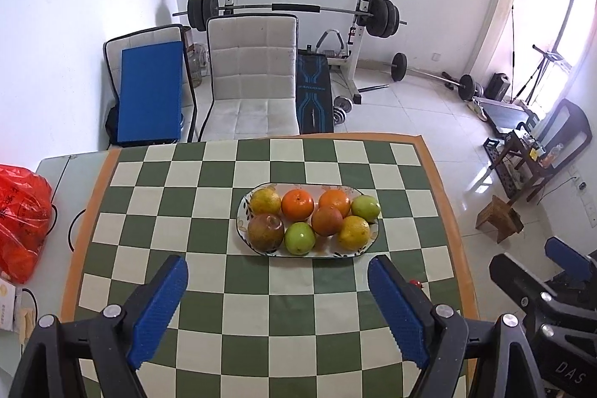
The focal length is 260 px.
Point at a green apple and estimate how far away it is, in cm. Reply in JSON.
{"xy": [299, 239], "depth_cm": 42.4}
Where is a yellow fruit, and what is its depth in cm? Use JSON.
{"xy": [355, 233], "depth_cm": 42.5}
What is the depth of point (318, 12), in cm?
165.3
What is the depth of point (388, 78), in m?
2.194
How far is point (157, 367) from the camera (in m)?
0.332
